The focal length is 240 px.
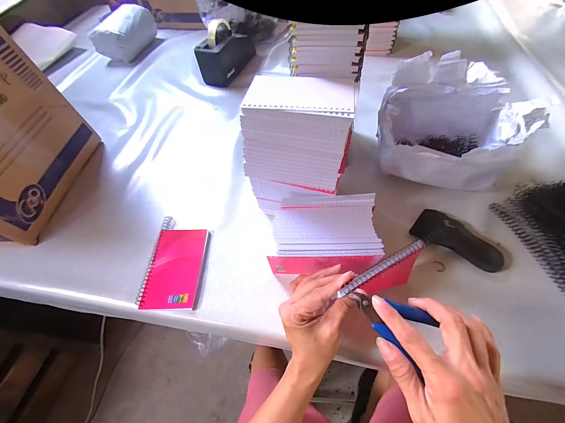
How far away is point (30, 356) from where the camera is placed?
888 millimetres

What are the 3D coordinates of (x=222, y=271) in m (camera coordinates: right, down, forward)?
(-0.094, 0.095, 0.384)

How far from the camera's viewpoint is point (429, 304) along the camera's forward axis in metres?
0.238

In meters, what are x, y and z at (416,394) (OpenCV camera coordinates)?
(0.109, 0.150, 0.199)

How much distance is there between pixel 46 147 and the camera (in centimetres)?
45.2

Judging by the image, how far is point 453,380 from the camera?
18.5 centimetres

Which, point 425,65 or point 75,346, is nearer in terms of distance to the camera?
point 425,65

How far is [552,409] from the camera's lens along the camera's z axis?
0.821 meters

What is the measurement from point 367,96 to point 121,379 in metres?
1.337

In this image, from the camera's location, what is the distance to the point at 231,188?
18.96 inches

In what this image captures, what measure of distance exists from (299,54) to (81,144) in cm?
49.5

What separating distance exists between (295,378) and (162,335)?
1024 millimetres

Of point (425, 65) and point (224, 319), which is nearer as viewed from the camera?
point (224, 319)

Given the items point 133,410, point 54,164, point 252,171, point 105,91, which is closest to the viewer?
point 252,171

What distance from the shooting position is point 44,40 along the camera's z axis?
2.513ft

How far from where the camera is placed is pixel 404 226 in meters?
0.397

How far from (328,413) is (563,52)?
1327 mm

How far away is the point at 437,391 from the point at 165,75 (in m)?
0.863

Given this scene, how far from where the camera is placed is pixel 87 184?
513 millimetres

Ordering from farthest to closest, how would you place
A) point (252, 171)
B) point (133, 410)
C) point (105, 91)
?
point (133, 410) > point (105, 91) > point (252, 171)

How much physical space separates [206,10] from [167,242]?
709 millimetres

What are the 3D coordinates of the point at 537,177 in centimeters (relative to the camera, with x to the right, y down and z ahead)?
(45.1, -6.0, 43.3)
